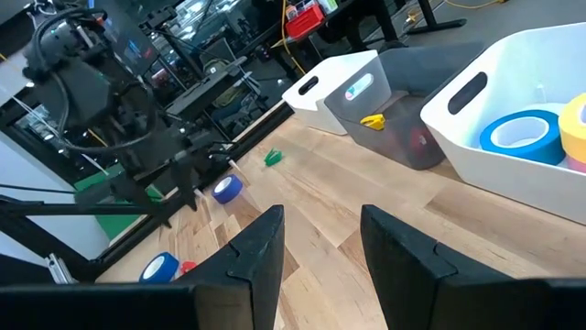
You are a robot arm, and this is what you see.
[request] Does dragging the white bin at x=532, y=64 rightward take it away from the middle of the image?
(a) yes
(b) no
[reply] (a)
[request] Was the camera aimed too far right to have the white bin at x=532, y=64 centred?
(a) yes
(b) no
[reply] (b)
